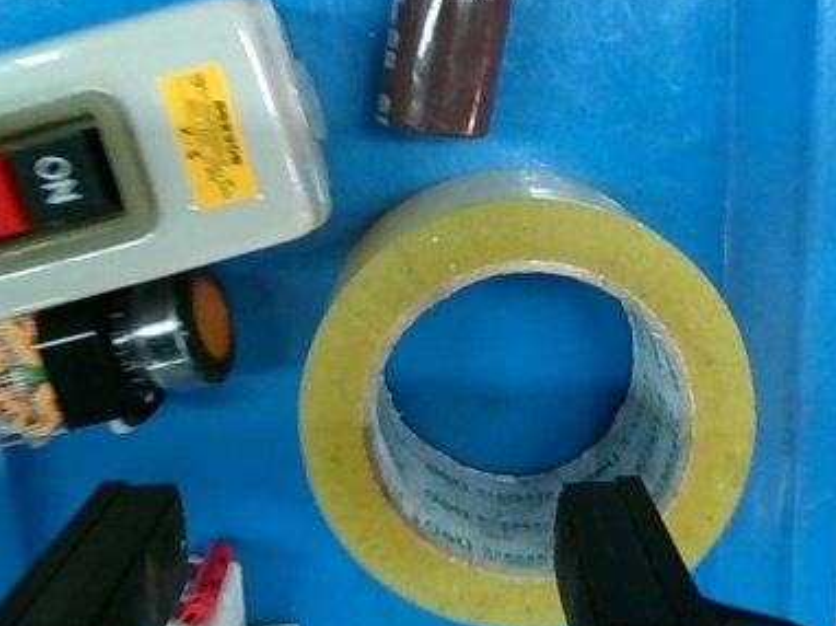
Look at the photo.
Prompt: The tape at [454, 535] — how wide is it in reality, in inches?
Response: That'd be about 4.4 in.

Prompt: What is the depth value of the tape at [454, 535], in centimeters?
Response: Roughly 21.9 cm from the viewpoint.

